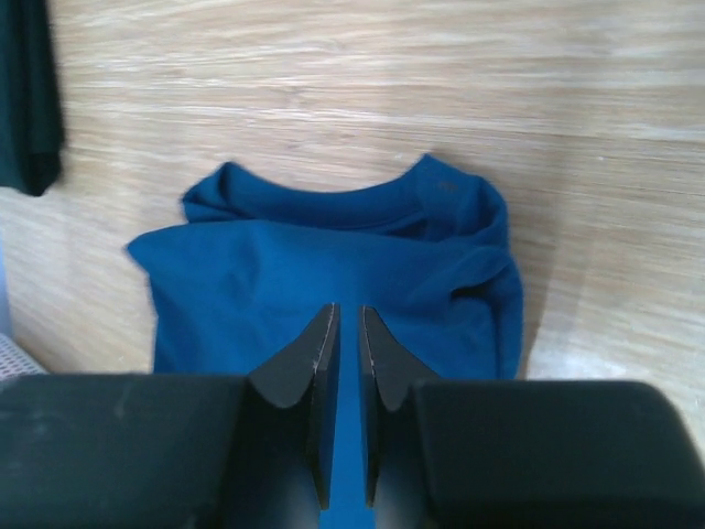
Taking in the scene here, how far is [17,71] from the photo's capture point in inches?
14.20

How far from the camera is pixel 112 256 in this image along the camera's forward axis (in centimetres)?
38.0

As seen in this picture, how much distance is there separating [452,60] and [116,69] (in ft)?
0.895

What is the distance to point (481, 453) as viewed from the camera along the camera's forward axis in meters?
0.031

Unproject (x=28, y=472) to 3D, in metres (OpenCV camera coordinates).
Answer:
(-0.023, 0.015, 0.030)

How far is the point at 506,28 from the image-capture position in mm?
169

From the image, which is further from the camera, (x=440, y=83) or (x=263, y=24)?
(x=263, y=24)

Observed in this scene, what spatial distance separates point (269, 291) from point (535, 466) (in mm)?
205

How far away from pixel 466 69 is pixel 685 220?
10.0cm

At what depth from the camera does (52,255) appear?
1.488ft

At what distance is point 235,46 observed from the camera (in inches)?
9.92

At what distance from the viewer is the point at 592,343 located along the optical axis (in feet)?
0.563

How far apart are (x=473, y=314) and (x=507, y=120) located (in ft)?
0.266

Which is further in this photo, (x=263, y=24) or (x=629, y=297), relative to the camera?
(x=263, y=24)

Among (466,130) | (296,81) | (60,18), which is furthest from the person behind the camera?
(60,18)

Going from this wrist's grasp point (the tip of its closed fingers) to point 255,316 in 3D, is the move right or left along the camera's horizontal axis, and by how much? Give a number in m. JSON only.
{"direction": "left", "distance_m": 0.055}

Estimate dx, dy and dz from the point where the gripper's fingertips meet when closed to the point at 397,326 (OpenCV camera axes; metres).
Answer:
(0.022, 0.010, 0.045)

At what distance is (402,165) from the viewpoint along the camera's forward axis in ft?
0.673

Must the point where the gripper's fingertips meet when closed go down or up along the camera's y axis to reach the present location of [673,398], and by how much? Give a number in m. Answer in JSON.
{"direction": "down", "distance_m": 0.032}

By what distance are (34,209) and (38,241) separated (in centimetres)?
3.5

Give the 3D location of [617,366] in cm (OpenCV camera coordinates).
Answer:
(10.3, 4.0, 16.8)

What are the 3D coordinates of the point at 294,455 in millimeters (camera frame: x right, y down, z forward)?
(-8, 27, 61)

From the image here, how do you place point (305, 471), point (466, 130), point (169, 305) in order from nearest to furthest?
1. point (305, 471)
2. point (466, 130)
3. point (169, 305)

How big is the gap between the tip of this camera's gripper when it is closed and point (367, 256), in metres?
0.053

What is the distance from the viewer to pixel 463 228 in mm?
183

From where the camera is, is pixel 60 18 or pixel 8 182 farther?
pixel 8 182

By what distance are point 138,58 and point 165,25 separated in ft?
0.129
